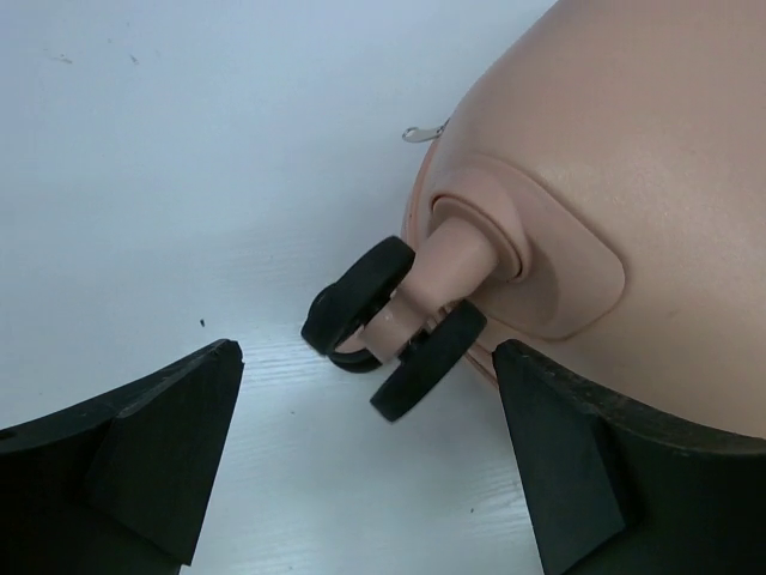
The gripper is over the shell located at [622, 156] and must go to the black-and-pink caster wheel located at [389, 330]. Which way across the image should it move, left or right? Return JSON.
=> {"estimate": "left"}
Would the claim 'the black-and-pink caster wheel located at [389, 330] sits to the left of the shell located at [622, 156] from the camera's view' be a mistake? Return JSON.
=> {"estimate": "no"}
